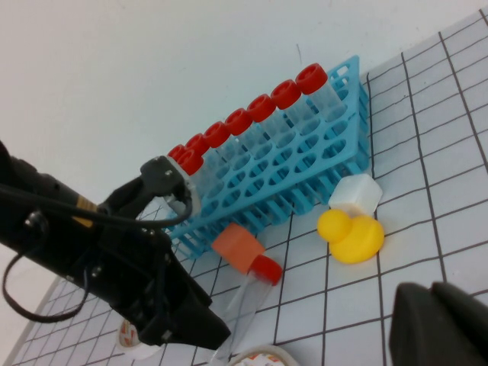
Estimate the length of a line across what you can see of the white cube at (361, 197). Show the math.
Actual span: about 3.8 cm
Edges: (336, 185), (377, 204)
Apparent span = sqrt((377 - 336)^2 + (204 - 185)^2) = 45 px
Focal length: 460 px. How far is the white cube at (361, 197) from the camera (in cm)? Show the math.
Depth = focal length * actual span / apparent span = 460 * 3.8 / 45 = 38.8 cm
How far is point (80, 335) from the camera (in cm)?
58.5
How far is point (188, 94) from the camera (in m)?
0.678
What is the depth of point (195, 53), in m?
0.633
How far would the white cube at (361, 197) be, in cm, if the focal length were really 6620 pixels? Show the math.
Depth = focal length * actual span / apparent span = 6620 * 3.8 / 45 = 559.0 cm
